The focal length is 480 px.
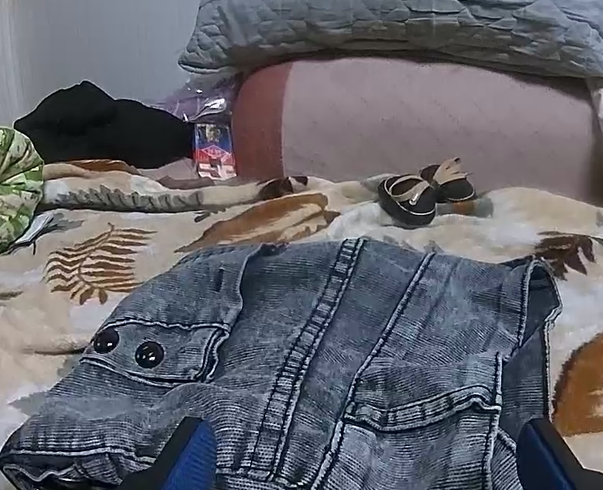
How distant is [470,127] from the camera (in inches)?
22.20

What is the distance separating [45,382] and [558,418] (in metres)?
0.327

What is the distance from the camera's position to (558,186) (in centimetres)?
53.7

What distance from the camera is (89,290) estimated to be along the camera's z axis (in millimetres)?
399

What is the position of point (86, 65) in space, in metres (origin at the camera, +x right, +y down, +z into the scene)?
(-0.537, -0.451, 1.031)

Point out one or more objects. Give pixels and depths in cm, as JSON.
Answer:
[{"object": "pants", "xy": [335, 410], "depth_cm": 18.4}]

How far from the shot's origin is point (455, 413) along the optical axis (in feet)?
0.526

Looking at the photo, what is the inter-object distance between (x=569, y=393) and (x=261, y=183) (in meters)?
0.423

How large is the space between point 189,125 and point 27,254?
1.090ft

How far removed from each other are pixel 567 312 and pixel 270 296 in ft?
0.754

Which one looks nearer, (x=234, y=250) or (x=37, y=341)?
(x=234, y=250)

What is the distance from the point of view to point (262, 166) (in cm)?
67.3

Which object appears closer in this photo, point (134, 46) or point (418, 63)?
point (418, 63)

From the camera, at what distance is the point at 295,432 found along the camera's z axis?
15.8cm

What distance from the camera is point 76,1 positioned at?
3.203 feet

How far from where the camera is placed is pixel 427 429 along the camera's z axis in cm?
16.8

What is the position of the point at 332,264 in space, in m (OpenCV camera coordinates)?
(0.016, 0.010, 0.250)

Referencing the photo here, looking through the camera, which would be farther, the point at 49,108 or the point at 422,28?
the point at 49,108
